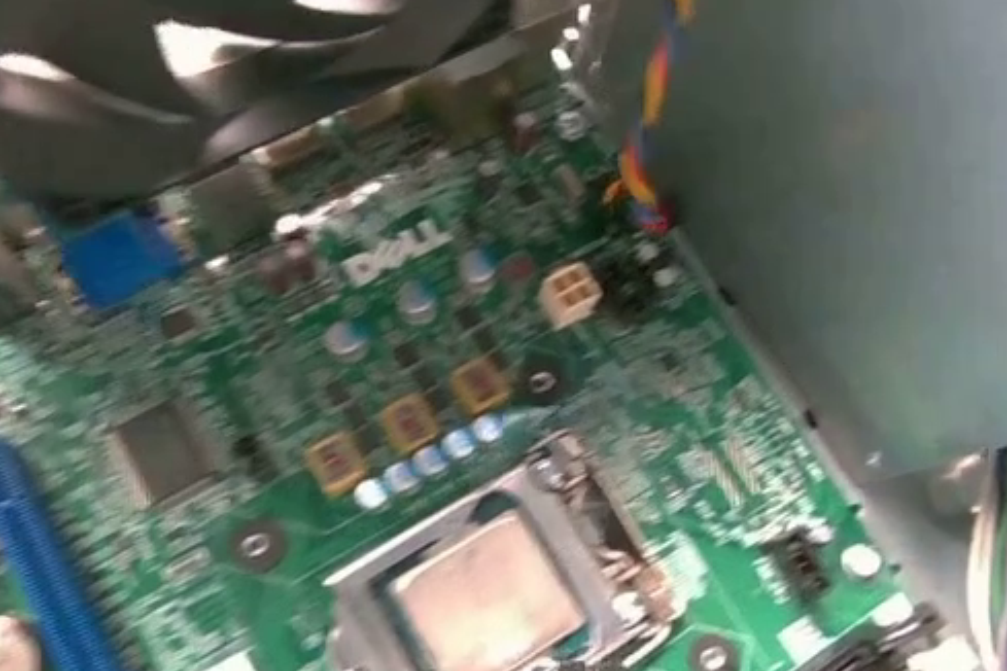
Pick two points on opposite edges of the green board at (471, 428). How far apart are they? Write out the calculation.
Physical size: about 15.9 cm
Opposite edges: (115, 638), (706, 290)
Size in the image = sqrt((706 - 115)^2 + (638 - 290)^2) = 686 px
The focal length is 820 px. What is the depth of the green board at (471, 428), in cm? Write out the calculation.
Depth = focal length * physical size / size in the image = 820 * 15.9 / 686 = 19.0 cm
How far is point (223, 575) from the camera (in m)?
0.18
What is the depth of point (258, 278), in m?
0.19
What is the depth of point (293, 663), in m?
0.17
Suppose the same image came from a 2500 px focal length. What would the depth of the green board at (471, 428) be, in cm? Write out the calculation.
Depth = focal length * physical size / size in the image = 2500 * 15.9 / 686 = 57.9 cm
